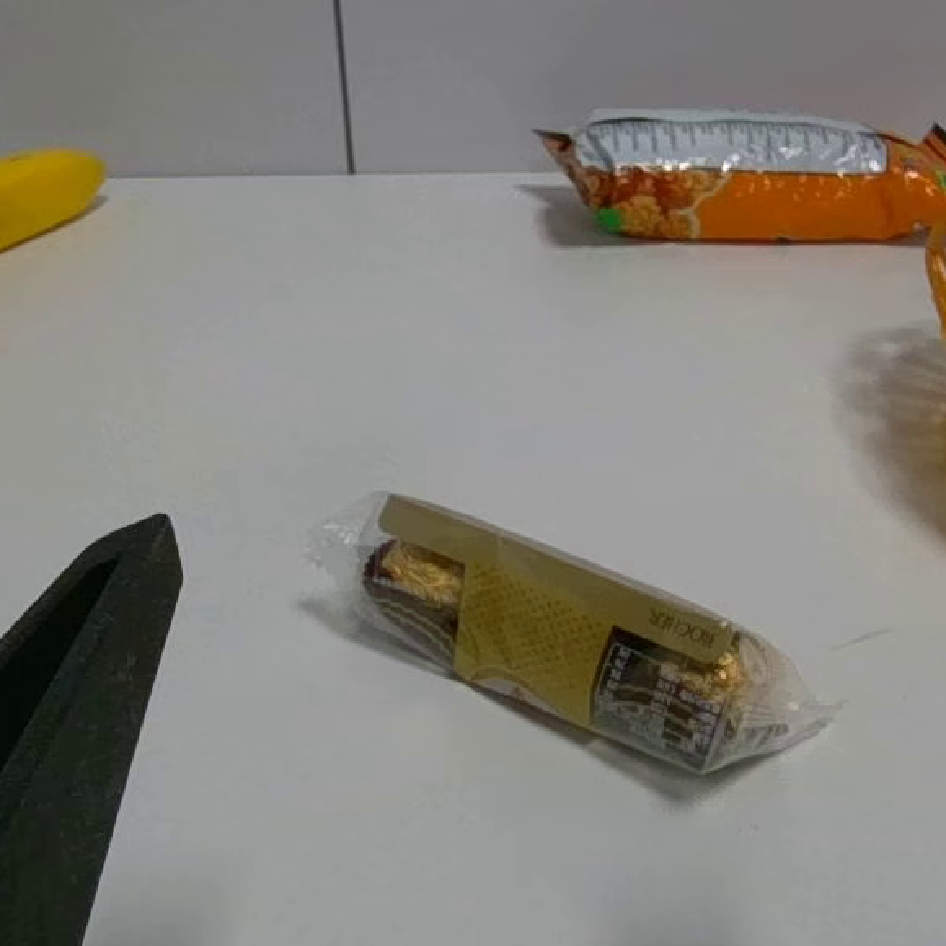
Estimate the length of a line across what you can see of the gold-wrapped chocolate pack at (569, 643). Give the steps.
Real size ≈ 3.9 cm
Edge pixels: (542, 712), (601, 566)
Apparent size = √((601 − 542)² + (712 − 566)²) = 157 px
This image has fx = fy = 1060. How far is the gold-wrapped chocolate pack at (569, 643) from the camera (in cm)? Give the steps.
Depth = focal length × real size / apparent size = 1060 × 3.9 / 157 = 26.3 cm
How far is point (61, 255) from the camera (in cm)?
51.4
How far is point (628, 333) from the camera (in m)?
0.444
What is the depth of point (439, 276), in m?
0.491
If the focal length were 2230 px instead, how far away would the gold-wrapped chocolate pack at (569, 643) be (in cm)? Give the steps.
Depth = focal length × real size / apparent size = 2230 × 3.9 / 157 = 55.4 cm
